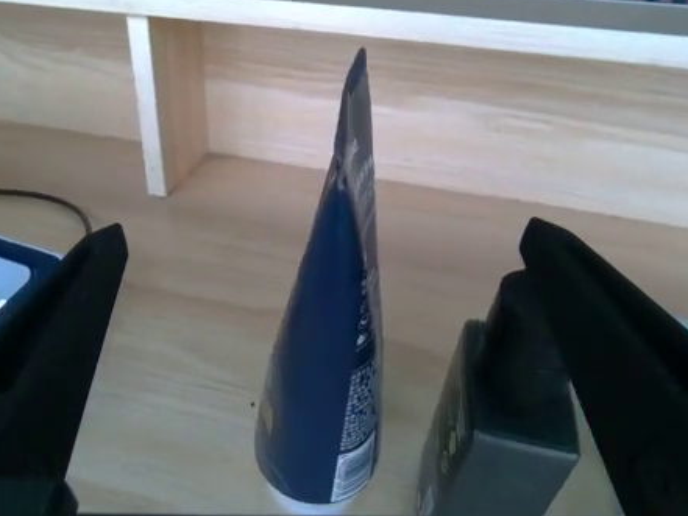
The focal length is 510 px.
Of point (x=236, y=268) and point (x=645, y=332), which sits deeper in the scene?
Point (x=236, y=268)
Checking: how far is point (x=500, y=89) from my camera right now?
438 millimetres
Which of point (x=141, y=435) and point (x=420, y=156) is at the greater distance from the camera?
Point (x=420, y=156)
Which of point (x=16, y=452) or point (x=206, y=488) is the shorter distance from the camera?
Point (x=16, y=452)
Estimate the real-world distance between point (x=16, y=452) and point (x=236, y=268).
304 millimetres
Estimate the real-world distance between point (x=645, y=332) and point (x=500, y=89).
385 millimetres
